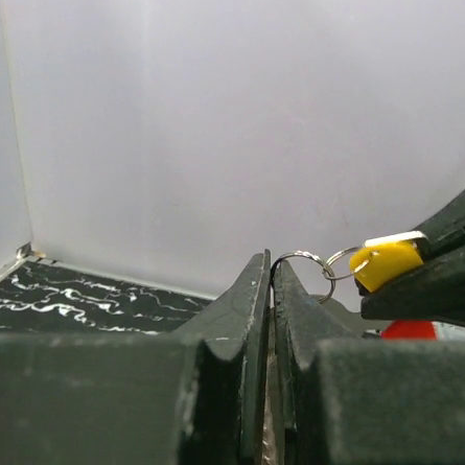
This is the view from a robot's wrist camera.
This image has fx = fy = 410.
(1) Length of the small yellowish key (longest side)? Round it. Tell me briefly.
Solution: 3 cm or so.
